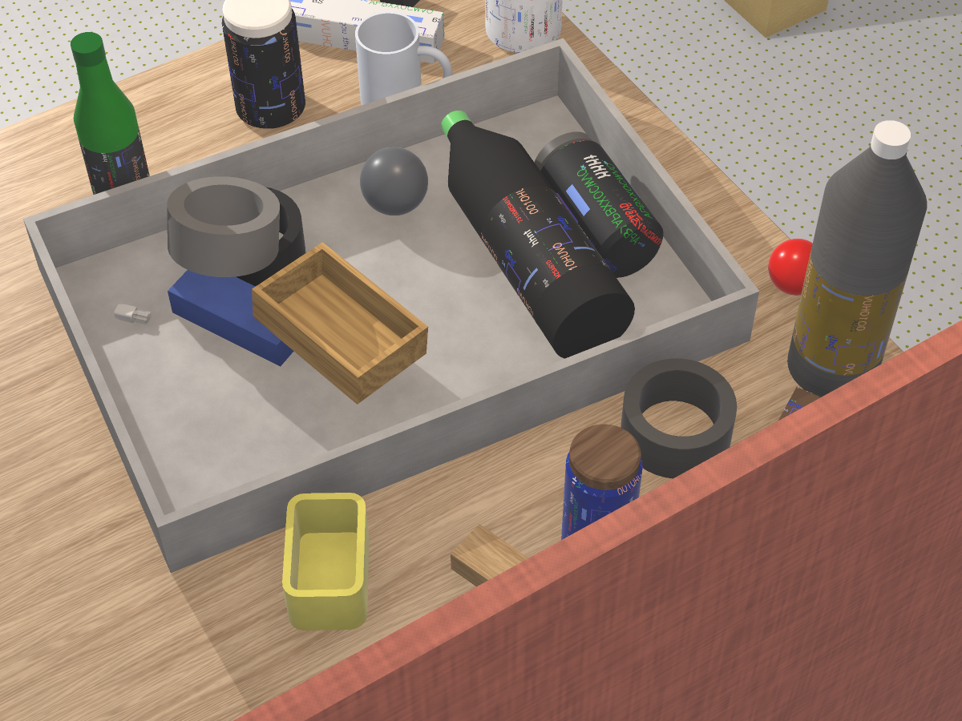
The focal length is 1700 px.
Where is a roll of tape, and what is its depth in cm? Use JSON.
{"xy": [683, 388], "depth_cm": 160.3}
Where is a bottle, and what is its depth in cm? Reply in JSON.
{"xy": [105, 120], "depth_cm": 164.2}
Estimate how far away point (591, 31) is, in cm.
305.4
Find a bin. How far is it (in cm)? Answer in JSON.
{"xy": [326, 561], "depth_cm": 150.7}
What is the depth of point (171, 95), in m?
1.89
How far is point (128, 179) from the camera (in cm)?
170.3
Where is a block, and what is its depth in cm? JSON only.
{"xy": [225, 312], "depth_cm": 164.1}
